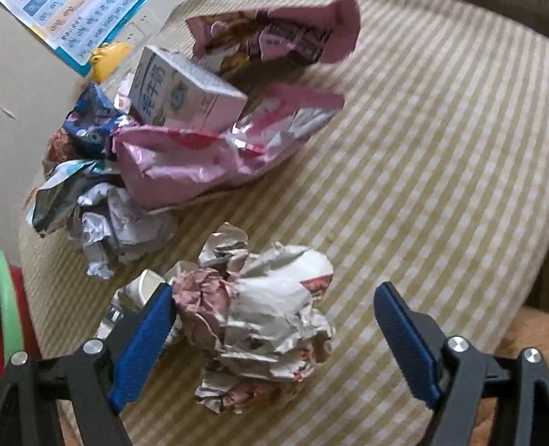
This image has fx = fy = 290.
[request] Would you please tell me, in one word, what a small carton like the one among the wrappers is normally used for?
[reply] Packaging
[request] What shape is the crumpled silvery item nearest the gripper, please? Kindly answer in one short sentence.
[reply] It is roughly ball-shaped, with an uneven, crinkled outline.
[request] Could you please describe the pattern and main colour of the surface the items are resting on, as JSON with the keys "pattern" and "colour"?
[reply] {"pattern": "striped", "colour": "beige"}
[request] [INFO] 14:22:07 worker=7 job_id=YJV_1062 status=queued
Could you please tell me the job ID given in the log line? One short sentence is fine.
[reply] The job ID is YJV_1062.
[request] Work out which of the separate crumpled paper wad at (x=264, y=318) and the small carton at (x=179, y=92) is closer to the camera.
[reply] The separate crumpled paper wad
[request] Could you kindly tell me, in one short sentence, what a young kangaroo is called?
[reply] A young kangaroo is called a joey.
